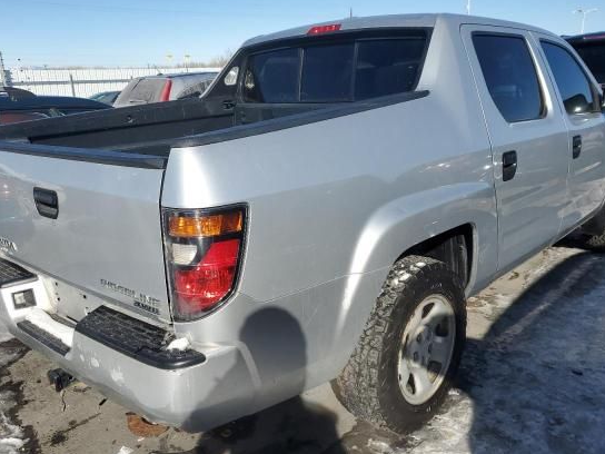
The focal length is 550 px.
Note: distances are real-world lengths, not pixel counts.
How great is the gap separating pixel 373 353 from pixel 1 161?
1911mm

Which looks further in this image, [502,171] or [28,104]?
[28,104]

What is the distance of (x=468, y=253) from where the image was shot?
2916 millimetres

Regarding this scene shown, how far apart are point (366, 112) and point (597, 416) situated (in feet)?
6.35

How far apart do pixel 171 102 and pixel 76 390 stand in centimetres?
192

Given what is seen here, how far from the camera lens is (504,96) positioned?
309 cm

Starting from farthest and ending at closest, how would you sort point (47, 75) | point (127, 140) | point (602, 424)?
point (47, 75) → point (127, 140) → point (602, 424)

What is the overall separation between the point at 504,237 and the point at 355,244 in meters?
1.29

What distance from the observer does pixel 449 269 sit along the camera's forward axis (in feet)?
8.74

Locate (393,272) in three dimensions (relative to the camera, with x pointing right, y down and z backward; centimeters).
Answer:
(40, 20, -244)

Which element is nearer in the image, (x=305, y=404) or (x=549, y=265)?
(x=305, y=404)

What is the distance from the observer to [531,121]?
3.22 meters

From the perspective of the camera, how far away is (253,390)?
6.44 ft

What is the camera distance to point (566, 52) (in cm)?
411

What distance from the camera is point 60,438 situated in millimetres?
2768

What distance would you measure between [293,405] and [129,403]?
1164mm

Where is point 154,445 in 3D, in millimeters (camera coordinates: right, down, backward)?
(-725, 1067, -2685)

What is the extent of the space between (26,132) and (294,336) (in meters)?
1.94

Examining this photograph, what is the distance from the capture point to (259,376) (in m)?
1.96

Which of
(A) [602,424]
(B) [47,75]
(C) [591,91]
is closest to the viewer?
(A) [602,424]

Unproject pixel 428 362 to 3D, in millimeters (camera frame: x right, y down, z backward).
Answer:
(637, 682, -2783)

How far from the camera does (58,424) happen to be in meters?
2.89

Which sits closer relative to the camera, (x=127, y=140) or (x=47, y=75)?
(x=127, y=140)
